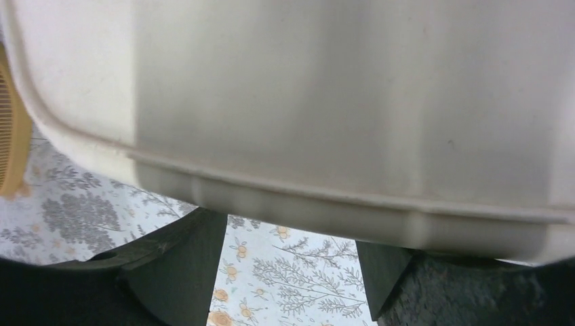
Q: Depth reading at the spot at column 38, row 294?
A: 4.3 cm
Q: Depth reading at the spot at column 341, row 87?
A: 10.9 cm
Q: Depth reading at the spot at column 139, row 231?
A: 39.2 cm
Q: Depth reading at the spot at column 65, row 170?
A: 40.7 cm
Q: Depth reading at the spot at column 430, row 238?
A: 8.8 cm
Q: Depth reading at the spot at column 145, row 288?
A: 6.7 cm
